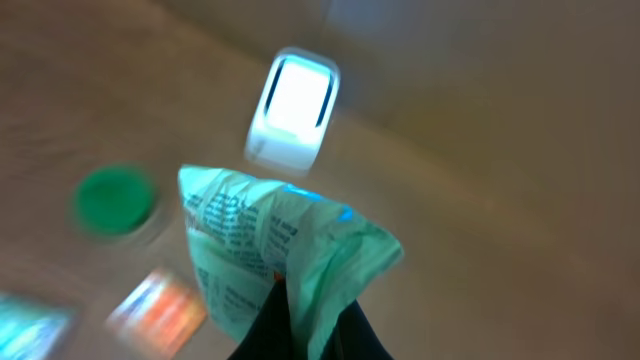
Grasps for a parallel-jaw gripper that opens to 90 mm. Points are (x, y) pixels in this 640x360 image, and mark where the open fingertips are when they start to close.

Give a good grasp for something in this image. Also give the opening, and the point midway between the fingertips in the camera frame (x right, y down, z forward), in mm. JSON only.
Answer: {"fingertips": [[89, 240], [155, 177]], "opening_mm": 85, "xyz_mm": [-200, 30, 333]}

